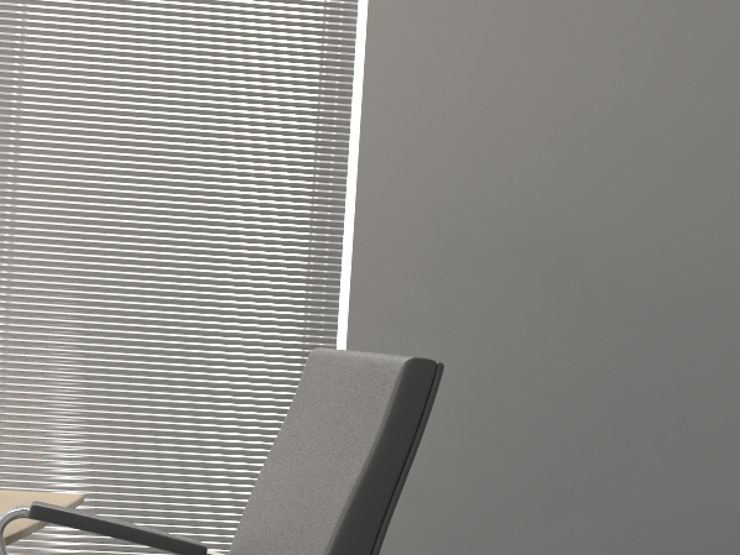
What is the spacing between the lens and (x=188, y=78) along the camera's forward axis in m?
3.03

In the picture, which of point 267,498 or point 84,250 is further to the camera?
point 84,250

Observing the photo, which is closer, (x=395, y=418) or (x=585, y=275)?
(x=395, y=418)

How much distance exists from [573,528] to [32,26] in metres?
1.99

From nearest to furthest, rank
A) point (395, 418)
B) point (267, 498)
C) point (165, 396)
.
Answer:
point (395, 418)
point (267, 498)
point (165, 396)

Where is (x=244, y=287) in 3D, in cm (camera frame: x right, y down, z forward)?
(-34, 3, 301)

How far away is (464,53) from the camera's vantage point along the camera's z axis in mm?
3002

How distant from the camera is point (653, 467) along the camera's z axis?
297 centimetres

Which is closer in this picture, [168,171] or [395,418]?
[395,418]

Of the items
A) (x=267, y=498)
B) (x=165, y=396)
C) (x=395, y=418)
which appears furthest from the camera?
(x=165, y=396)

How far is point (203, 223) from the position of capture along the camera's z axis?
118 inches

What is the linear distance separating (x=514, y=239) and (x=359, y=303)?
45cm

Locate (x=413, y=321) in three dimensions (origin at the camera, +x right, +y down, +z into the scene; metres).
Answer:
(0.12, 0.12, 2.95)

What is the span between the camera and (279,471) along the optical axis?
1.60 m

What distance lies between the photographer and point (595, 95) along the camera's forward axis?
302cm

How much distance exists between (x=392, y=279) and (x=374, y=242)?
11 cm

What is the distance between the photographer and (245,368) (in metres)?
3.00

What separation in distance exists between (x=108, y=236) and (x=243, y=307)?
1.34 ft

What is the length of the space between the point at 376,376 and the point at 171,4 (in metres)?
1.96

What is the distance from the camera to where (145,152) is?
3.01 metres

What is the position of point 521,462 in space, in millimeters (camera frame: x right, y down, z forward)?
(412, 504, 2949)

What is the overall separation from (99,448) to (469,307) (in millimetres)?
1074

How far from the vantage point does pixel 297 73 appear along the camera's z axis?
120 inches
